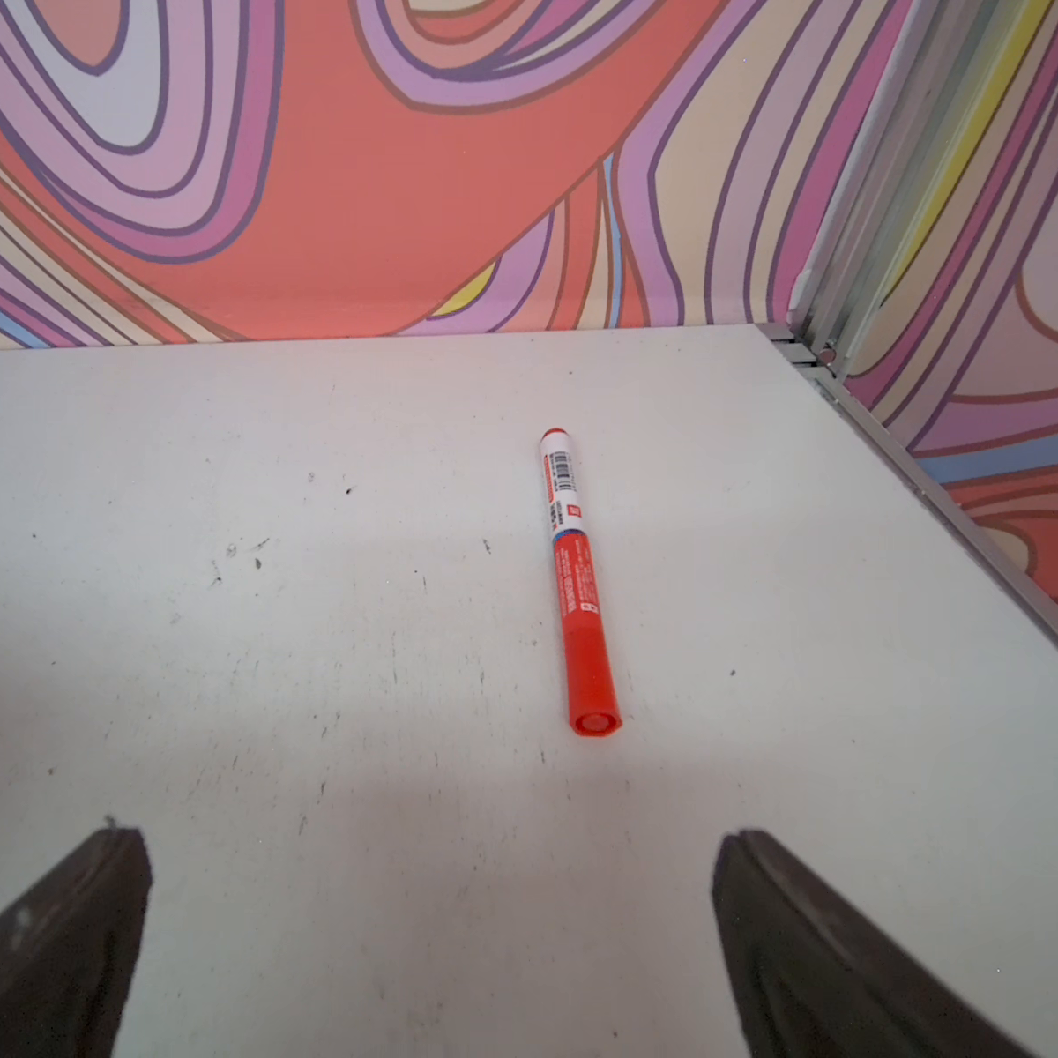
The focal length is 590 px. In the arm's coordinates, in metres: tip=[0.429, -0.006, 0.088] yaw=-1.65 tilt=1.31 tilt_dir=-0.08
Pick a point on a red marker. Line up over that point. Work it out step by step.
Red marker: pixel (596, 718)
Spot straight below the gripper: (438, 998)
Error right in the picture: about 0.051 m
Error up in the picture: about 0.069 m
Picture right, in the arm's axes = (cos(yaw), sin(yaw)) = (cos(-1.65), sin(-1.65)) = (-0.079, -0.997)
Picture up, in the arm's axes = (-sin(yaw), cos(yaw)) = (0.997, -0.079)
Move = error right * picture right + error up * picture up = 0.051 * (-0.079, -0.997) + 0.069 * (0.997, -0.079) = (0.065, -0.056) m
Target = tip + move = (0.429, -0.006) + (0.065, -0.056) = (0.494, -0.062) m
Length of the move = sqrt(0.065^2 + (-0.056)^2) = 0.086 m
Lined up to begin with (within 0.02 m)? 0.086 >= 0.02, so no
